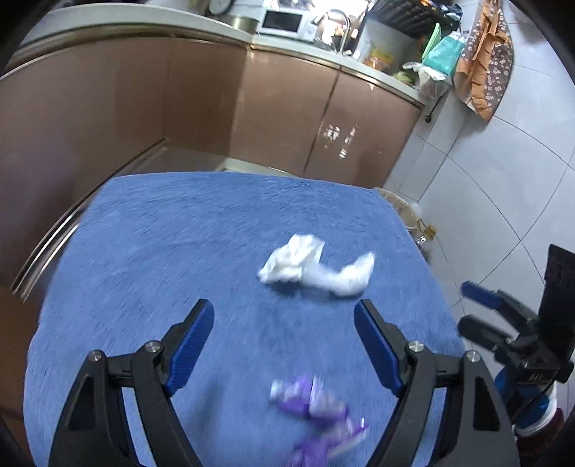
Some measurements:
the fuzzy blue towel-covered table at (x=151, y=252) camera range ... 22.6 cm
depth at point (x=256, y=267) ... 25.4 cm
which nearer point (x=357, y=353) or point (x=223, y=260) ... Point (x=357, y=353)
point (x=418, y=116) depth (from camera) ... 82.0 cm
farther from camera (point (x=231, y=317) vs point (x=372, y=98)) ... Point (x=372, y=98)
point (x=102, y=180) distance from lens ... 33.4 cm
